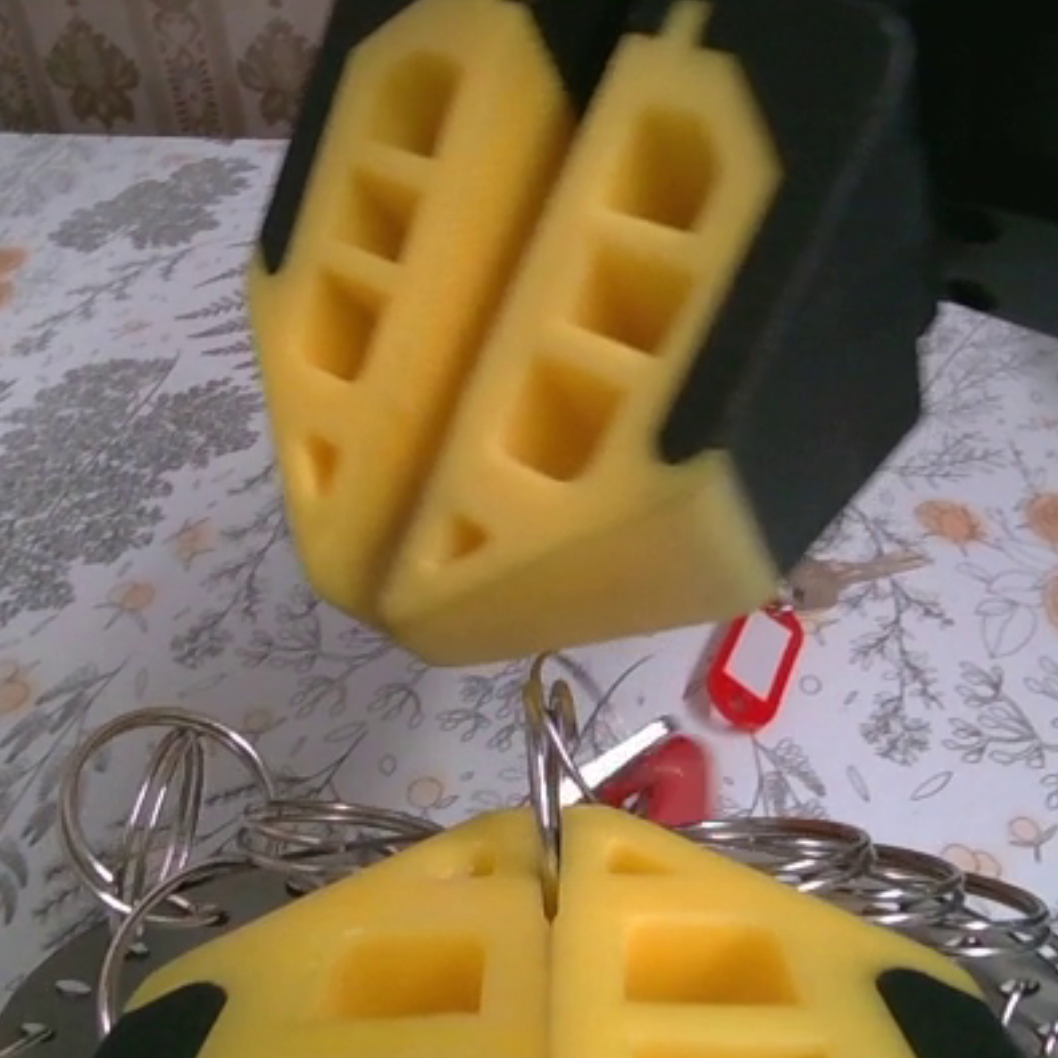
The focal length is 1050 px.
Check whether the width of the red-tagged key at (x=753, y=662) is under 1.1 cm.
no
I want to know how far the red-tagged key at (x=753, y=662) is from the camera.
approx. 29.2 cm
